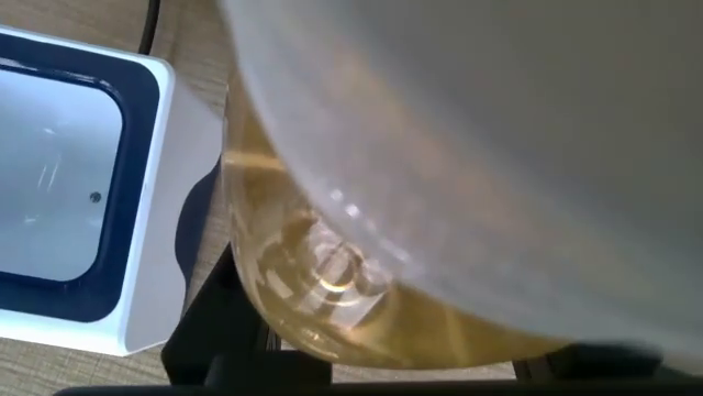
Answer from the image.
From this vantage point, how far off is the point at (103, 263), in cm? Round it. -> It's 12 centimeters away.
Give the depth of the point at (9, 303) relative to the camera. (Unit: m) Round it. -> The camera is 0.11 meters from the point at (9, 303).
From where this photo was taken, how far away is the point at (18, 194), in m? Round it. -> The depth is 0.11 meters.
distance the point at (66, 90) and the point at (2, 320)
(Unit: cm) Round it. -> roughly 7 centimeters
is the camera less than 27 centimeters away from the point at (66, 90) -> yes
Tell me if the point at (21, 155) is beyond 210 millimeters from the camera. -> no
